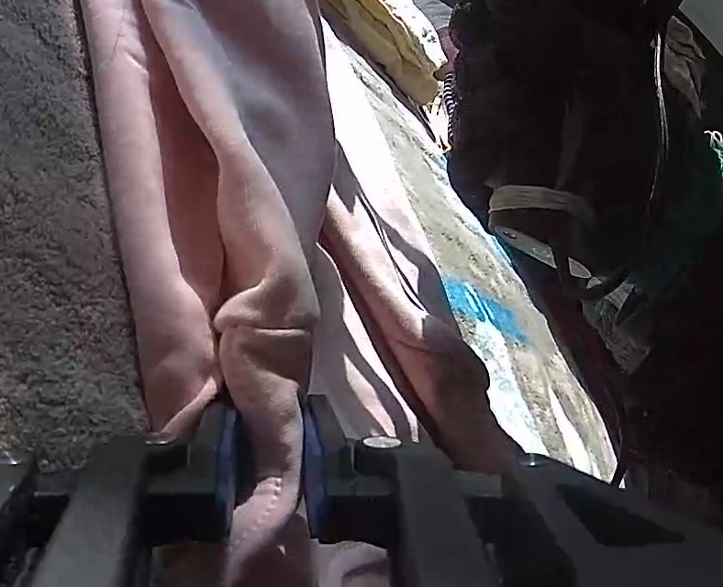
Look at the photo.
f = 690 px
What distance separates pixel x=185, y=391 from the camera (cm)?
14.4
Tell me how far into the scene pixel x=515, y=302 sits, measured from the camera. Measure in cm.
54.4
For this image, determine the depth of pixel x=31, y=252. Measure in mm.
126
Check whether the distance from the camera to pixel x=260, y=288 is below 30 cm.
Yes
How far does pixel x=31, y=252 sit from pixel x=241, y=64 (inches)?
4.1
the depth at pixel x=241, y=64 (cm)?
20.3
